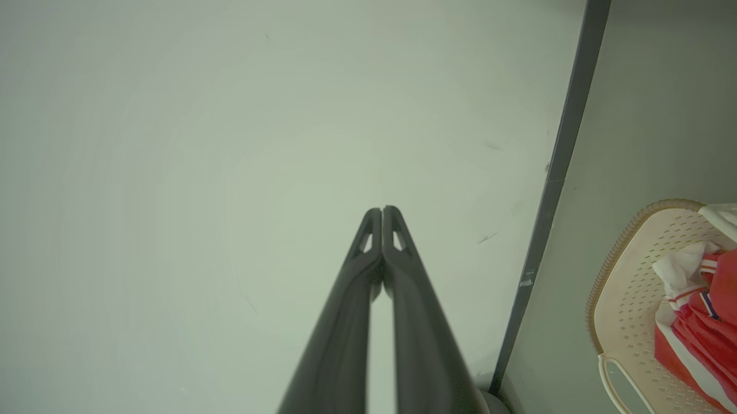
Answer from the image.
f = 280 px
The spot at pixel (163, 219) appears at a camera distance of 22.3 in.
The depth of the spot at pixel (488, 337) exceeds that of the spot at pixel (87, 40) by 23.6 in.
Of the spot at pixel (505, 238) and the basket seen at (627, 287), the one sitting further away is the spot at pixel (505, 238).
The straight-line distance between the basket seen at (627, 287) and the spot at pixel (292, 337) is 30.9 in.
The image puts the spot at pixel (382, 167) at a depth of 22.4 in.
